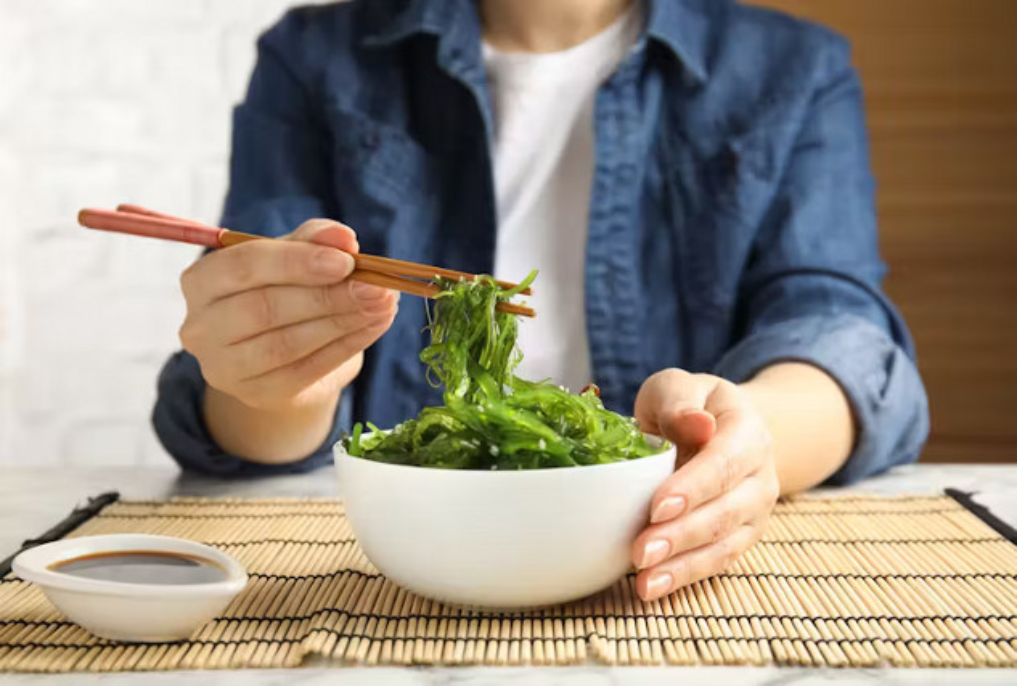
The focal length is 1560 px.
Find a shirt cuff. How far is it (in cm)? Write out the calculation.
Pixel: (858, 378)
Opposite edges: (768, 326), (926, 437)
Apparent size = sqrt((926 - 768)^2 + (437 - 326)^2) = 193 px
Actual size ≈ 11.5 cm
Distance from the camera = focal length * actual size / apparent size = 1560 * 11.5 / 193 = 93.0 cm
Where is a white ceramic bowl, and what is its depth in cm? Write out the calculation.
Pixel: (502, 527)
Opposite edges: (351, 524), (646, 521)
Apparent size = sqrt((646 - 351)^2 + (524 - 521)^2) = 295 px
Actual size ≈ 11.8 cm
Distance from the camera = focal length * actual size / apparent size = 1560 * 11.8 / 295 = 62.4 cm
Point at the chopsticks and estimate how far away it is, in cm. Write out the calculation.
Pixel: (225, 236)
Opposite edges: (81, 211), (534, 314)
Apparent size = sqrt((534 - 81)^2 + (314 - 211)^2) = 465 px
Actual size ≈ 21.2 cm
Distance from the camera = focal length * actual size / apparent size = 1560 * 21.2 / 465 = 71.1 cm
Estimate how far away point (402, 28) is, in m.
1.10
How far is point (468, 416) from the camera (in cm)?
64.0
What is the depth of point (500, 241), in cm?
112.5
